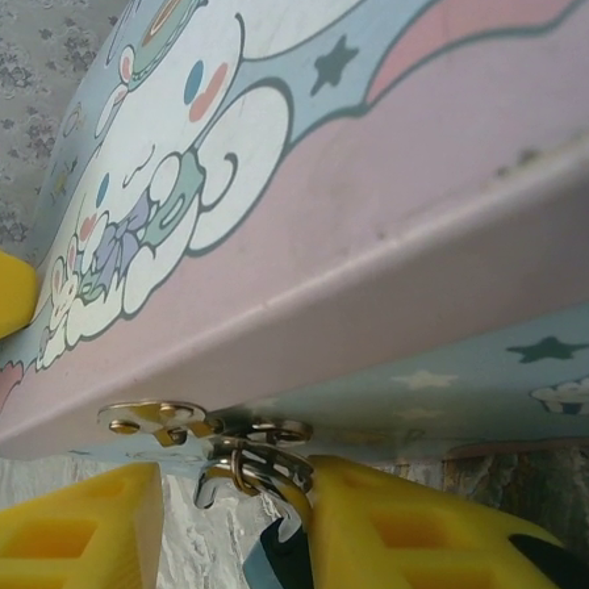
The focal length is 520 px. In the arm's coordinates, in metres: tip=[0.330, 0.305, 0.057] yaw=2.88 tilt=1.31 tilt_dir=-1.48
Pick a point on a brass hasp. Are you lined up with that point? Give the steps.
Brass hasp: at (157, 418)
Spot straight below the gripper: (232, 482)
Error right in the image ≈ 0.012 m, ignoring height (the point only appears left of the landing spot because of the viewpoint)
Error up in the image ≈ 0.002 m
Image right, in the arm's axes = (cos(yaw), sin(yaw)) = (cos(2.88), sin(2.88)) = (-0.966, 0.259)
Image up, in the arm's axes = (-sin(yaw), cos(yaw)) = (-0.259, -0.966)
Move = error right × image right + error up × image up = 0.012 × (-0.966, 0.259) + 0.002 × (-0.259, -0.966) = (-0.012, 0.001) m
Target = tip + move = (0.330, 0.305) + (-0.012, 0.001) = (0.318, 0.306) m
Distance to move = √((-0.012)² + 0.001²) = 0.012 m
Lined up (within 0.02 m)? 0.012 < 0.02, so yes
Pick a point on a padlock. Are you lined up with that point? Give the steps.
Padlock: at (258, 470)
Spot straight below the gripper: (232, 482)
Error right in the image ≈ 0.011 m
Error up in the image ≈ -0.001 m
Image right, in the arm's axes = (cos(yaw), sin(yaw)) = (cos(2.88), sin(2.88)) = (-0.966, 0.259)
Image up, in the arm's axes = (-sin(yaw), cos(yaw)) = (-0.259, -0.966)
Move = error right × image right + error up × image up = 0.011 × (-0.966, 0.259) + (-0.001) × (-0.259, -0.966) = (-0.010, 0.004) m
Target = tip + move = (0.330, 0.305) + (-0.010, 0.004) = (0.320, 0.309) m
Distance to move = √((-0.010)² + 0.004²) = 0.011 m
Lined up (within 0.02 m)? 0.011 < 0.02, so yes
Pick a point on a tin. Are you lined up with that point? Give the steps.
Tin: at (330, 171)
Spot straight below the gripper: (232, 482)
Error right in the image ≈ 0.058 m
Error up in the image ≈ 0.005 m
Image right, in the arm's axes = (cos(yaw), sin(yaw)) = (cos(2.88), sin(2.88)) = (-0.966, 0.259)
Image up, in the arm's axes = (-sin(yaw), cos(yaw)) = (-0.259, -0.966)
Move = error right × image right + error up × image up = 0.058 × (-0.966, 0.259) + 0.005 × (-0.259, -0.966) = (-0.057, 0.010) m
Target = tip + move = (0.330, 0.305) + (-0.057, 0.010) = (0.273, 0.315) m
Distance to move = √((-0.057)² + 0.010²) = 0.058 m
Lined up (within 0.02 m)? 0.058 ≥ 0.02, so no
